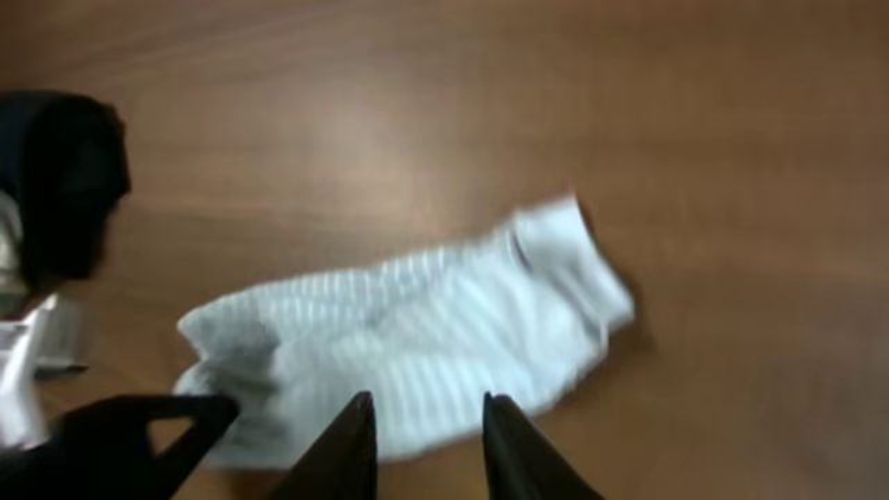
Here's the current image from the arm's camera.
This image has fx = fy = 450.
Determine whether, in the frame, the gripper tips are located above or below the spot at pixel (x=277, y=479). above
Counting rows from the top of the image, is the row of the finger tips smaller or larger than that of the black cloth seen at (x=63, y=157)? larger
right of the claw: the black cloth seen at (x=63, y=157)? no
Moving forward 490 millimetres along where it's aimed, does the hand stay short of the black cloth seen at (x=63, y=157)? no
